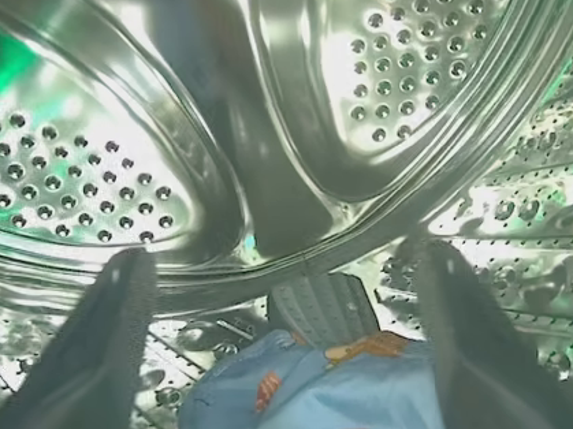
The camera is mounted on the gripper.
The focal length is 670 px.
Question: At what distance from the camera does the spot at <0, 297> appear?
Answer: approx. 39.1 cm

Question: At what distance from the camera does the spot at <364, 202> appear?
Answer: approx. 43.5 cm

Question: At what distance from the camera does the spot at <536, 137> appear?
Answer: approx. 37.8 cm

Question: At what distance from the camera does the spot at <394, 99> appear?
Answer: approx. 39.9 cm

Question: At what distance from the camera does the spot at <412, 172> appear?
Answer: approx. 42.3 cm

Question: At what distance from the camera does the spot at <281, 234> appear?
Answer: approx. 43.5 cm

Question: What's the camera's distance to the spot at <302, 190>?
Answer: approx. 42.0 cm

